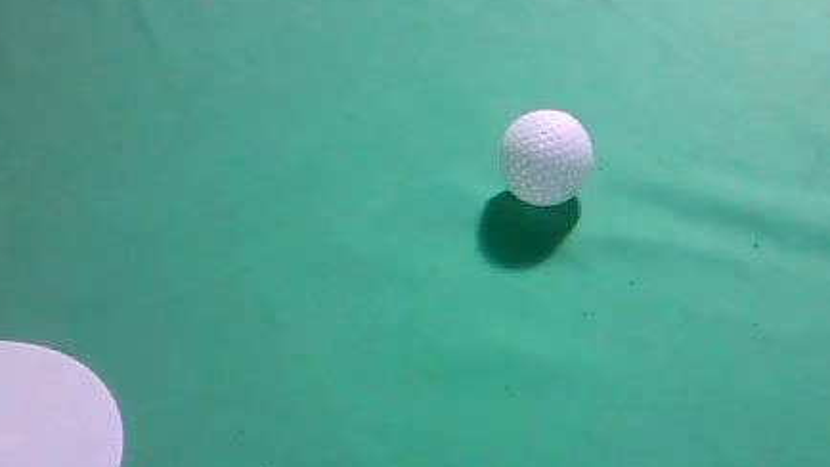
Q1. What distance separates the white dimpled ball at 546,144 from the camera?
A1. 37.4 cm

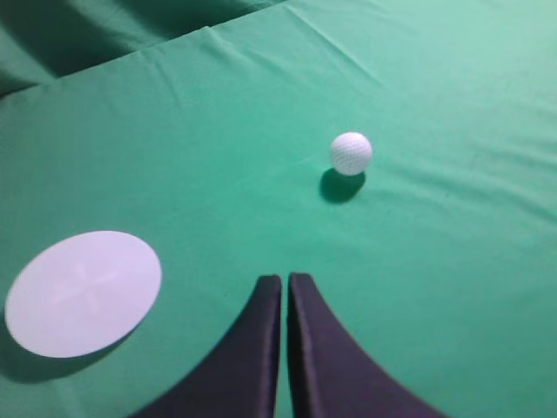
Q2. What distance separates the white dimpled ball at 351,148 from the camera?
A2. 38.1 cm

